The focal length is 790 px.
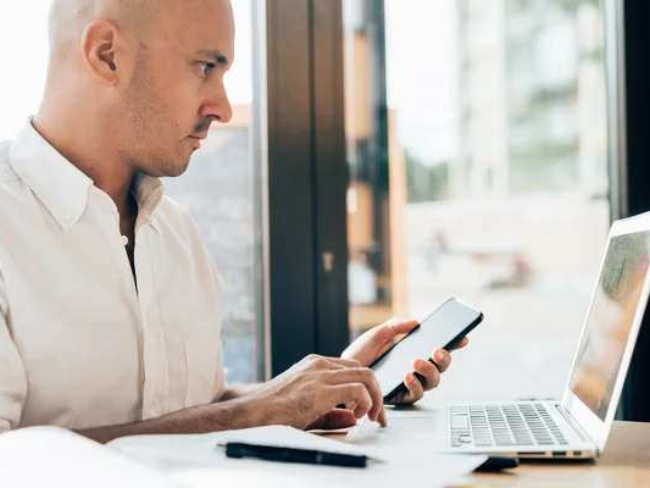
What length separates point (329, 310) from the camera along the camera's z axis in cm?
191

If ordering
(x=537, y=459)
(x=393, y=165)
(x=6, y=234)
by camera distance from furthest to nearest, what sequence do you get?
(x=393, y=165) > (x=6, y=234) > (x=537, y=459)

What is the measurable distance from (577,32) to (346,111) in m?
0.79

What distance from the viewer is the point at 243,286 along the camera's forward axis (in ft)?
6.25

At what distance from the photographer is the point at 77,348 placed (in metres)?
1.14

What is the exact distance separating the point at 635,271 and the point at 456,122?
1233 millimetres

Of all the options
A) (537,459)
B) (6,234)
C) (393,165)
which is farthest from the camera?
(393,165)

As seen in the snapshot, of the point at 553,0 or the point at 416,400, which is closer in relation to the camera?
the point at 416,400

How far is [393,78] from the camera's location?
2.03m

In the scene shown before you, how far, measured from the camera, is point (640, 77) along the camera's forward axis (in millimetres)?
2259

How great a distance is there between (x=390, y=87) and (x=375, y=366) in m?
0.94

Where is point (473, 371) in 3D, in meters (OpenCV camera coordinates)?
(0.41, 0.35, 2.16)

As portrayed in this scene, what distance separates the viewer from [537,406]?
1.15 metres

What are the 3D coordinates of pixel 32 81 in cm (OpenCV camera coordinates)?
(-63, -35, 170)

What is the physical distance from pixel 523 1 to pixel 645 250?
1.48 m

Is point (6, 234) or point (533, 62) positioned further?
point (533, 62)

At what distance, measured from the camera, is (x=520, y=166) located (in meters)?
2.19

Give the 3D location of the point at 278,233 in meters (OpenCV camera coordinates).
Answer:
(-0.11, -0.02, 1.88)

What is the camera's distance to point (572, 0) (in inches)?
89.0

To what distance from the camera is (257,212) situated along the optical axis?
191cm

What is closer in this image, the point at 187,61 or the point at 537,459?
the point at 537,459

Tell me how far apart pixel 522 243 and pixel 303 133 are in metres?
0.72

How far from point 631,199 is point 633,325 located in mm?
1493
